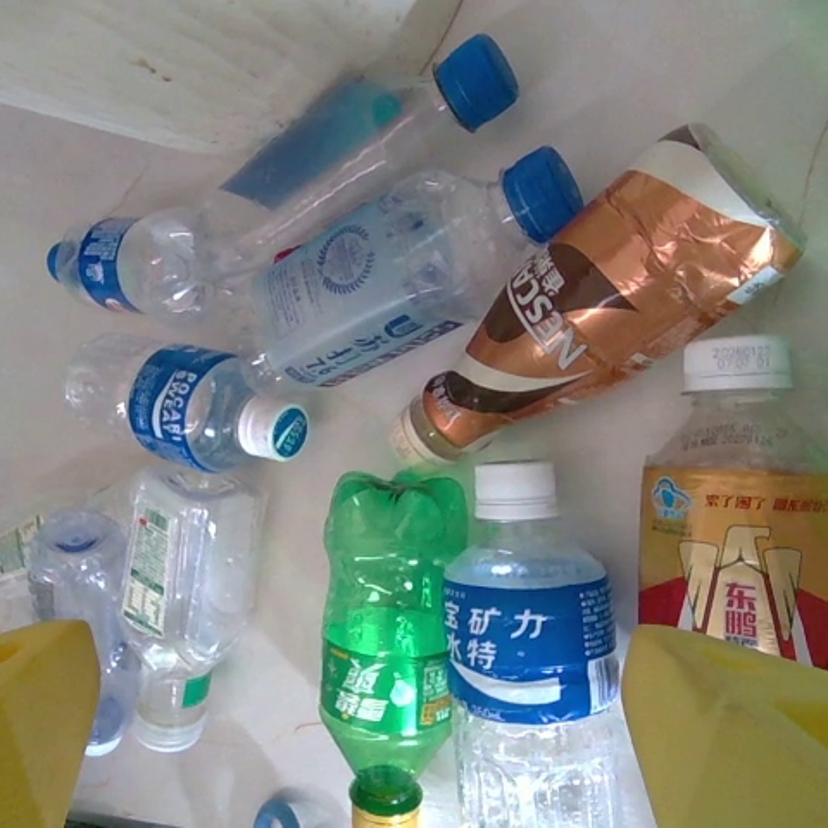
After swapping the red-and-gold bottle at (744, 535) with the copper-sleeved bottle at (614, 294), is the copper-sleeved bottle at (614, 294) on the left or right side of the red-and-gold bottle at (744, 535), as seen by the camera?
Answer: right
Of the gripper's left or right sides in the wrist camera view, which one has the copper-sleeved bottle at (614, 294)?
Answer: right
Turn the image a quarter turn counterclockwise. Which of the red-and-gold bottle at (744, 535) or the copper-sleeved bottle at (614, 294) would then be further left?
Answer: the copper-sleeved bottle
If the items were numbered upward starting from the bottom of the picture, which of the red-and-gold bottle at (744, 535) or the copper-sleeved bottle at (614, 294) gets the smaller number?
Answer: the red-and-gold bottle
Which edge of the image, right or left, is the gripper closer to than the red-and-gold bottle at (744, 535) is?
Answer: left
